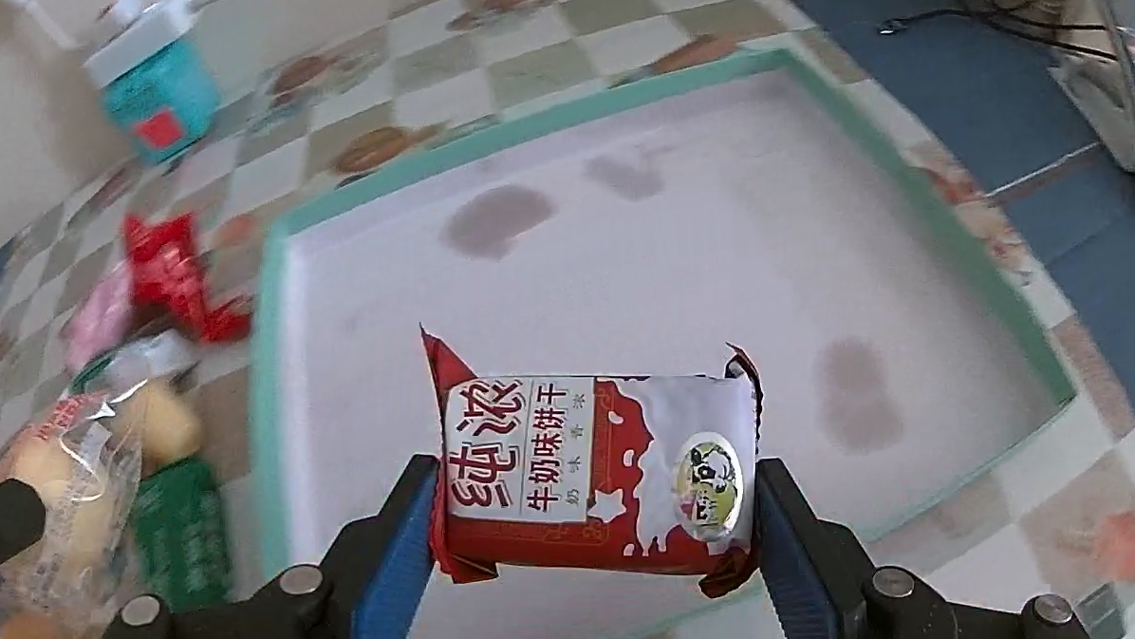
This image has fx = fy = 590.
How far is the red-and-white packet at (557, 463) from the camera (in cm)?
11.9
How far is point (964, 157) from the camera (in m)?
0.26
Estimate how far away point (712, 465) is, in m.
0.11
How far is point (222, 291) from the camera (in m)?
0.30
